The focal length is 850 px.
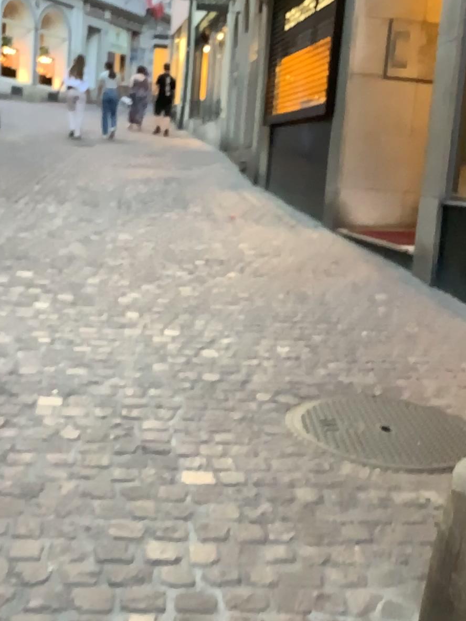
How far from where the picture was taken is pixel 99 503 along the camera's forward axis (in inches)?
96.4

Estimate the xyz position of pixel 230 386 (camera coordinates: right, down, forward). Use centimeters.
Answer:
(-1, 31, 351)

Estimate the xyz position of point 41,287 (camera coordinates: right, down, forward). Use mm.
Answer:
(-1067, -127, 4696)

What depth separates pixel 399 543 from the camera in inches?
93.4

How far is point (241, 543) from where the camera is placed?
2310 mm

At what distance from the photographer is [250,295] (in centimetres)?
495

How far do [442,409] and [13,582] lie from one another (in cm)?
196

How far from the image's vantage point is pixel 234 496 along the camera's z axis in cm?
256

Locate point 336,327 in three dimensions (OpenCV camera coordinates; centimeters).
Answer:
(55, 9, 453)

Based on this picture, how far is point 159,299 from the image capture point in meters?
4.70

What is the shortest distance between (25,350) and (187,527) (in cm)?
164

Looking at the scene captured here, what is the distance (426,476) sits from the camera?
110 inches

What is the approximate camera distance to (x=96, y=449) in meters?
2.81

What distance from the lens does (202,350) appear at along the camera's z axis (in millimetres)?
3929
